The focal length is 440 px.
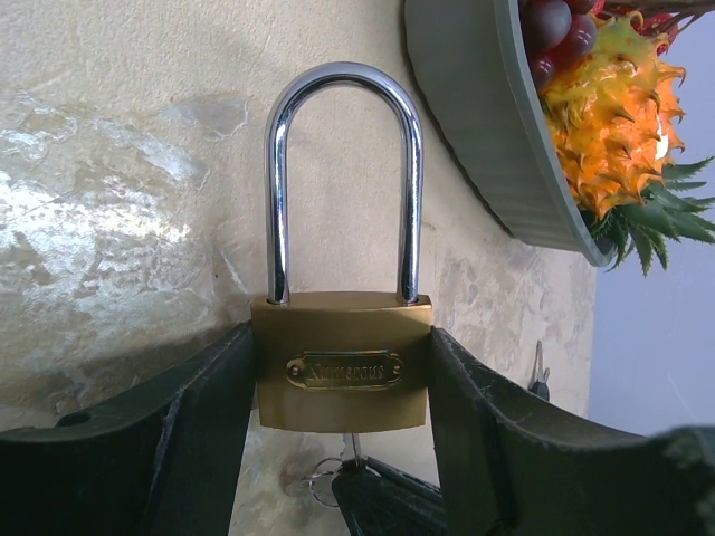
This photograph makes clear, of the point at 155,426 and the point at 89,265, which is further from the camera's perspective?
the point at 89,265

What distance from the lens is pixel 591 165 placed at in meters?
0.230

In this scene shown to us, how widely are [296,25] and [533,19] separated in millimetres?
105

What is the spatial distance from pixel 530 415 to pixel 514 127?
15.2 cm

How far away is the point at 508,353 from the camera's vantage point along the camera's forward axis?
33.6 cm

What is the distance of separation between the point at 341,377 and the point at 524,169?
14.8 centimetres

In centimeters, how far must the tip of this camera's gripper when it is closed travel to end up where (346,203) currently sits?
6.7

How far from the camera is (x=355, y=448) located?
0.167 metres

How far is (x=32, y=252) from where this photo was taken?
0.104 metres

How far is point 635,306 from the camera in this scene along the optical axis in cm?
55.5

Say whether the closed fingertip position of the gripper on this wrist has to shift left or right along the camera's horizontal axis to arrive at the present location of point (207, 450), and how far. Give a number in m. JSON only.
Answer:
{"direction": "left", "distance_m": 0.030}

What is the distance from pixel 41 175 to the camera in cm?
10.4

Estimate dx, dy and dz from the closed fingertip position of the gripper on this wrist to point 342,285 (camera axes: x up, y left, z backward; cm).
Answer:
(1.8, 0.1, -4.0)

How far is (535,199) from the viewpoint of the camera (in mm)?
241

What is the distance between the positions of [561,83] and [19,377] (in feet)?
0.804

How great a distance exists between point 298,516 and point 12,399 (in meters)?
0.115

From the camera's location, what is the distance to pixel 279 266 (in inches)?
5.26

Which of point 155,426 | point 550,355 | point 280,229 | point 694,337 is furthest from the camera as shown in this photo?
point 694,337

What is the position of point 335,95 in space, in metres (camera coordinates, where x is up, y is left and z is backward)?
(0.073, 0.012, -0.180)

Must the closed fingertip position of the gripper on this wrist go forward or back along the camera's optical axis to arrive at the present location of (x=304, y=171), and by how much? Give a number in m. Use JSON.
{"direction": "forward", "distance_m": 0.021}

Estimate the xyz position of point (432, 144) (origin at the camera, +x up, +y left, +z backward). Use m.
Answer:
(0.070, -0.037, -0.239)

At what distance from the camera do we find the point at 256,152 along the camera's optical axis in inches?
5.97

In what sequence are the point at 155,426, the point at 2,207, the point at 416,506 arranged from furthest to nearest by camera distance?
the point at 416,506
the point at 2,207
the point at 155,426

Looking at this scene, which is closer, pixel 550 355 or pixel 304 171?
pixel 304 171

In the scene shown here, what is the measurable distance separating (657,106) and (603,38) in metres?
0.045

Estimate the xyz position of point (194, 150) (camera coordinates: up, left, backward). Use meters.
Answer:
(0.038, 0.053, -0.134)

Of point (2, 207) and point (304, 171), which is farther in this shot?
point (304, 171)
